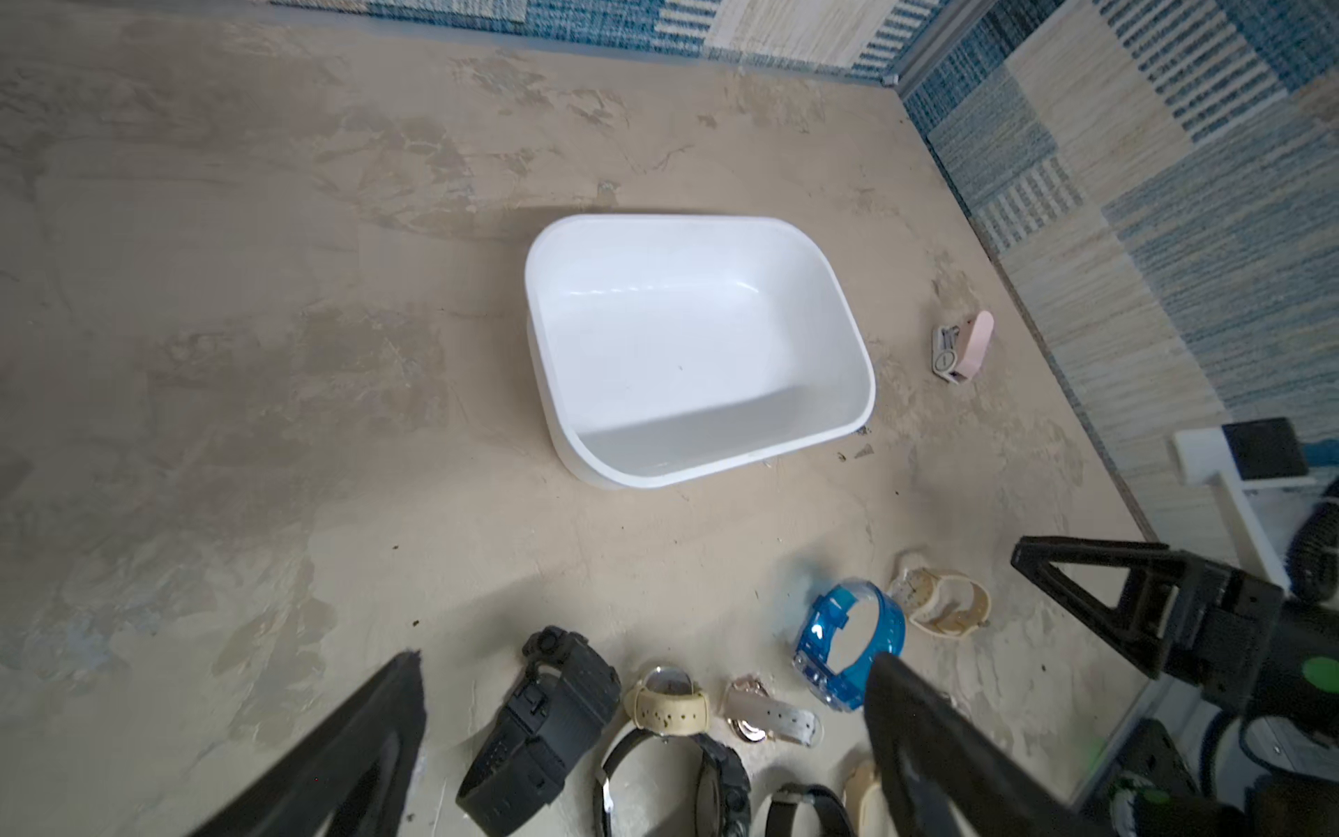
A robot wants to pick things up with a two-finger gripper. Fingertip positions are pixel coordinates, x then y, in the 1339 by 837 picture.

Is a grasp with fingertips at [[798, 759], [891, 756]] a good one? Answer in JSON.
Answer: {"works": false, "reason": "misses"}

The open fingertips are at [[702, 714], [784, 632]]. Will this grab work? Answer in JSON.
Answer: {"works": false, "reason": "slips"}

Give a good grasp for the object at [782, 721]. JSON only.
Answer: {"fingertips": [[769, 758], [776, 677]]}

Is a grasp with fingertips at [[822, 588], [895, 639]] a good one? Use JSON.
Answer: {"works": true}

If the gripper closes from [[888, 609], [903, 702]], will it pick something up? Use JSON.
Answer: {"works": false, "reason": "misses"}

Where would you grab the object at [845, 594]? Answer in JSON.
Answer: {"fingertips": [[815, 707], [868, 577]]}

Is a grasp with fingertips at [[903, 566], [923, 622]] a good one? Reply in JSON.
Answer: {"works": false, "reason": "slips"}

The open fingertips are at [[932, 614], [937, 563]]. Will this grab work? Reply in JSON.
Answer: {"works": false, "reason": "slips"}

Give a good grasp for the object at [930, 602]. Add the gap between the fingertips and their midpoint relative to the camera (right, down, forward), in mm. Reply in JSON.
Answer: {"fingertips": [[926, 561], [944, 616]], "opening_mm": 39, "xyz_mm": [231, 136, 374]}

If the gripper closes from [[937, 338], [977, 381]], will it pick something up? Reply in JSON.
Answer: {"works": true}

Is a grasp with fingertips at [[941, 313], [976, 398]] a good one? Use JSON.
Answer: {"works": true}

